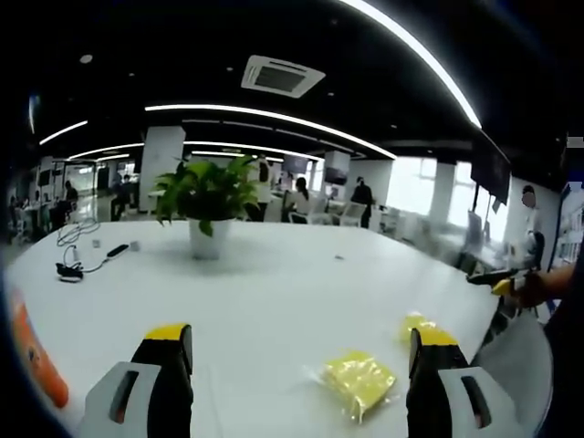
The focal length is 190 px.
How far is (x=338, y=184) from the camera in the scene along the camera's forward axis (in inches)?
157.57

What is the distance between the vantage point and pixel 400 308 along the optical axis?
0.43 meters

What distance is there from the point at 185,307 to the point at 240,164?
41.4 centimetres

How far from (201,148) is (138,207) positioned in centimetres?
287.6

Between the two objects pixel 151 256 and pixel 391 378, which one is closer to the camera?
pixel 391 378

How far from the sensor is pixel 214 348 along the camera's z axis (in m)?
0.25

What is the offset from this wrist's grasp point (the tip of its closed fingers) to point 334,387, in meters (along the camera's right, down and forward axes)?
(0.045, 0.143, 0.070)

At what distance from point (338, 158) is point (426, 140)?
118.95 inches

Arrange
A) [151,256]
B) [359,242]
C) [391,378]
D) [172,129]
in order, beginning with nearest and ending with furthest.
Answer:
[391,378], [151,256], [359,242], [172,129]

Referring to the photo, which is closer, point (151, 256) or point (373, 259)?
point (151, 256)

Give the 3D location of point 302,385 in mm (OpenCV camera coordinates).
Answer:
(1, 205, 213)

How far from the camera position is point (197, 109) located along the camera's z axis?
11.034 feet

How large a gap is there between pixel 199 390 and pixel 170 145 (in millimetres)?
5923

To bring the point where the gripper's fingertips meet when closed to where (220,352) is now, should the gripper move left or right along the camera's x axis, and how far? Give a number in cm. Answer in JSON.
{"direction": "left", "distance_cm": 12.4}

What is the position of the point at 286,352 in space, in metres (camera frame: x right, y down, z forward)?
(-0.026, 0.184, 0.273)

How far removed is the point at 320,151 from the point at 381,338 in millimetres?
6757

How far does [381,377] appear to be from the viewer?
0.639ft

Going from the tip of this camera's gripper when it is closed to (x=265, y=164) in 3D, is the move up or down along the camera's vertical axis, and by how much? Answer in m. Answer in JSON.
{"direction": "up", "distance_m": 1.148}

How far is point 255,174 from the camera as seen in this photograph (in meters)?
2.66

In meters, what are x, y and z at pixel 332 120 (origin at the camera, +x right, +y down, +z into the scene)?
(0.717, -2.753, 3.884)

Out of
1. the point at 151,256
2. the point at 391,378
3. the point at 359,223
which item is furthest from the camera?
the point at 359,223

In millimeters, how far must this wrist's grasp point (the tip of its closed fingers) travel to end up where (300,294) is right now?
348

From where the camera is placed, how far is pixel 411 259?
881mm

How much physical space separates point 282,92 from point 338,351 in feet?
10.09

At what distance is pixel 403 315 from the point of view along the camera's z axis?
0.41m

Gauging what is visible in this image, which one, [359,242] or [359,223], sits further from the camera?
[359,223]

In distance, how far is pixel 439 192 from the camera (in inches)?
158.59
